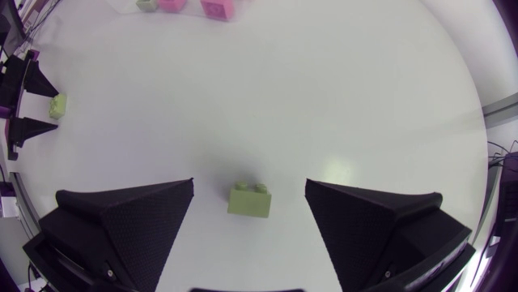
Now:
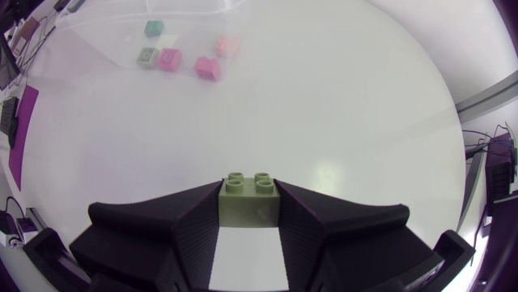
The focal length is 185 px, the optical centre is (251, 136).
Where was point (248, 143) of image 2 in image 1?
[263, 95]
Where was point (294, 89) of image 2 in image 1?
[325, 41]
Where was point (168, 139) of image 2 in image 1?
[157, 85]
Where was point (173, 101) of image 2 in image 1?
[172, 42]
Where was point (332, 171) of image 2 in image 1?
[370, 150]
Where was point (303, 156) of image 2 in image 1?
[336, 124]
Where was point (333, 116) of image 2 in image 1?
[372, 81]
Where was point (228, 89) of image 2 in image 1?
[242, 31]
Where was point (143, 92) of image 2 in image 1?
[140, 35]
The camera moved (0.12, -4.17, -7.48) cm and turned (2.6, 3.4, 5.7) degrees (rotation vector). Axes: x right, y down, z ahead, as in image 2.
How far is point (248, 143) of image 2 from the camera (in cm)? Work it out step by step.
In image 1: (263, 95)
Lens distortion: small
Without the rotation = (263, 95) rotated by (-2.6, -3.4, -5.7) degrees = (248, 103)
Parallax in y = 103 - 143 = -40 px
Pixels from centre = 103 - 136 = -33 px
Depth = (focal length * move down - pixels from centre * move ahead) / parallax = (185 * (-4.17) - (-33) * (-7.48)) / (-40) = (-771.45 - 246.84) / (-40) = -1018.29 / (-40) = 25.5 cm
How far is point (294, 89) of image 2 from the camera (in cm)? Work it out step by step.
In image 1: (325, 41)
Lens distortion: too large to triangulate
Depth by eye ≈ 27.6 cm
